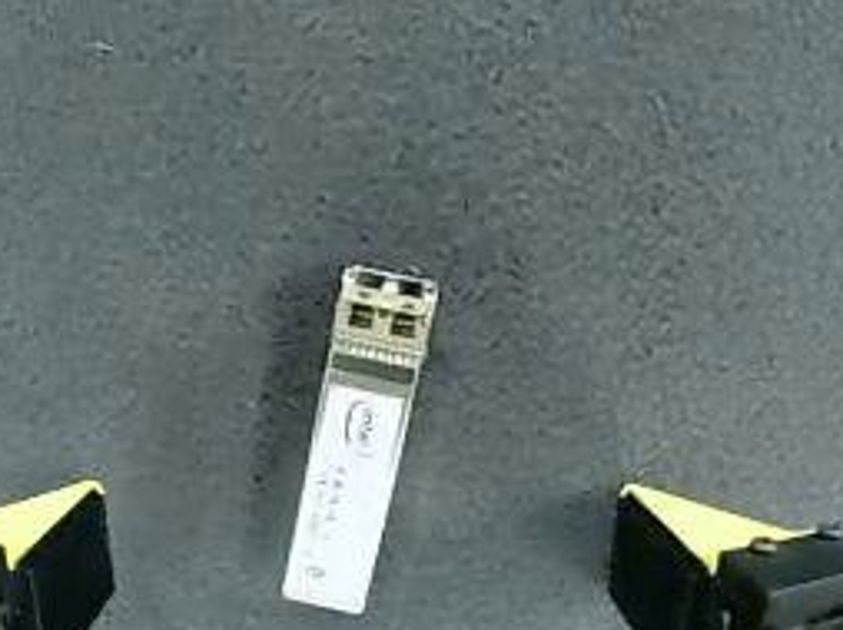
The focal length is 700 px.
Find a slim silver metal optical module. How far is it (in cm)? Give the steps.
Pixel: (386, 310)
Opposite edges: (314, 431), (398, 448)
Size in pixels = √((398 − 314)² + (448 − 431)²) = 86 px
True size ≈ 1.3 cm
Distance = focal length × true size ÷ size in pixels = 700 × 1.3 ÷ 86 = 10.6 cm
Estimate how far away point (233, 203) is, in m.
0.108
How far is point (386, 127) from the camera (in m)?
0.106
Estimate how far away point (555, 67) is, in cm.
10.3
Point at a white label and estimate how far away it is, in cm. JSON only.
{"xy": [350, 472], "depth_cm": 10.0}
